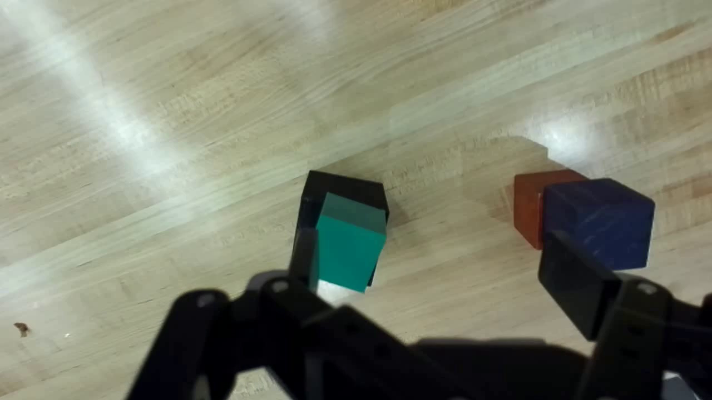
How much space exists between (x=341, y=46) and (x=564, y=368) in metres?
0.290

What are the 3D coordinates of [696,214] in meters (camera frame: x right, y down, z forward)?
(0.307, 0.013, 0.369)

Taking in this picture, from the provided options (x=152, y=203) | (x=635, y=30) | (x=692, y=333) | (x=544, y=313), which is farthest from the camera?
(x=544, y=313)

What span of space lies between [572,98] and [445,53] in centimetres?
11.1

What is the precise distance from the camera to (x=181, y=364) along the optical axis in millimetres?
84

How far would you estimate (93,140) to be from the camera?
1.158 feet

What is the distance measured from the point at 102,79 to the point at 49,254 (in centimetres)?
18.5

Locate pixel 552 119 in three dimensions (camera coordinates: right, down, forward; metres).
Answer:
(0.163, -0.068, 0.341)

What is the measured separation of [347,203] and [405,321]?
0.610 feet

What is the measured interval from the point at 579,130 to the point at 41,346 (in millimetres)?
573

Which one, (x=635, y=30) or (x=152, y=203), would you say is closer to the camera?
(x=635, y=30)

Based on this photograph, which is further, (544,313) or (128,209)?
(544,313)

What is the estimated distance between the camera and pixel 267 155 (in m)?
0.356

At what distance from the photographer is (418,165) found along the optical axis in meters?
0.357

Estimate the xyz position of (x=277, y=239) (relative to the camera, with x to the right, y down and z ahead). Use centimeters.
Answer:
(-7.5, 3.7, 38.6)

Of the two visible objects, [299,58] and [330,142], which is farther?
[330,142]

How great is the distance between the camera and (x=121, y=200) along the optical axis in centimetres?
37.3

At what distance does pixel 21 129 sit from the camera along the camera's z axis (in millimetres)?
350

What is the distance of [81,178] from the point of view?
366mm

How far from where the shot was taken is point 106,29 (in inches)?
12.62

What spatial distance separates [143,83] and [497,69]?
0.948 ft

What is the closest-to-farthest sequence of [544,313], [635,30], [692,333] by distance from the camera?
[692,333]
[635,30]
[544,313]

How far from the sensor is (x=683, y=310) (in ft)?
0.374
